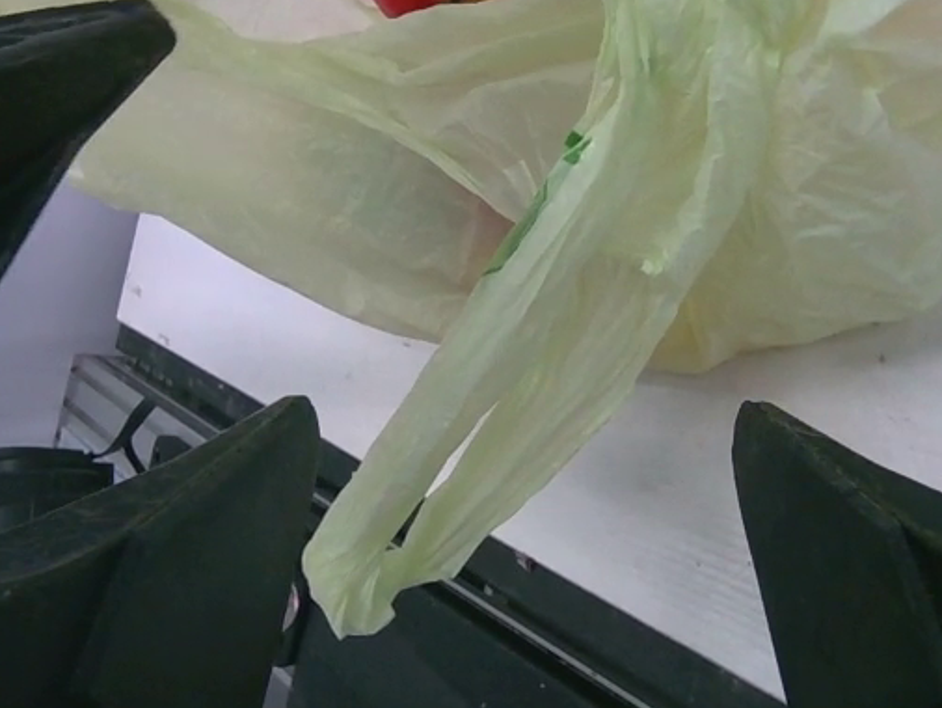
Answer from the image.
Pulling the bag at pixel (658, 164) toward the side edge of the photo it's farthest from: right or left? left
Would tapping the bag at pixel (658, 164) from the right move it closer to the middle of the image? yes
